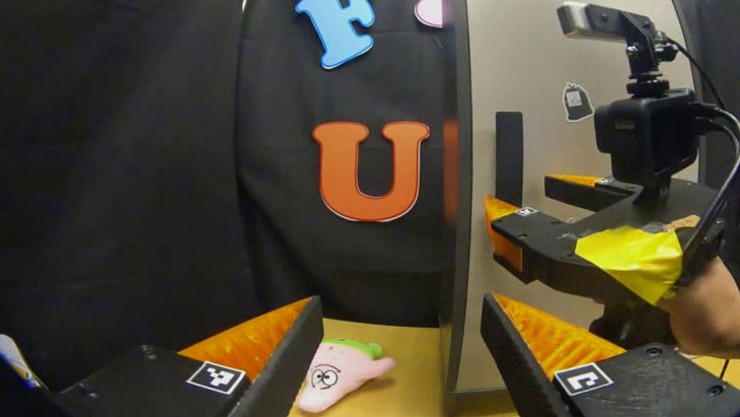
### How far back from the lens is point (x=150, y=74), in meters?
About 0.577 m from the camera.

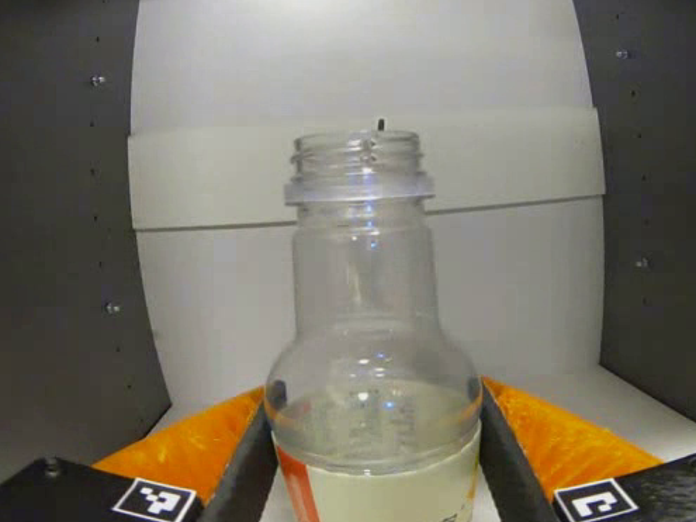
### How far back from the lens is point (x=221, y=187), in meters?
About 0.288 m from the camera.

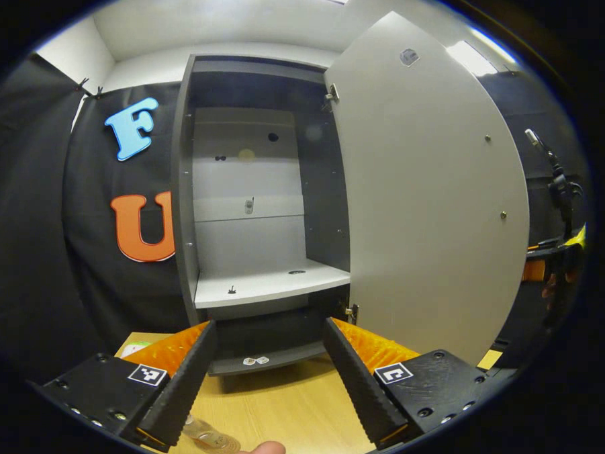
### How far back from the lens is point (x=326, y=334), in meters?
About 0.139 m from the camera.

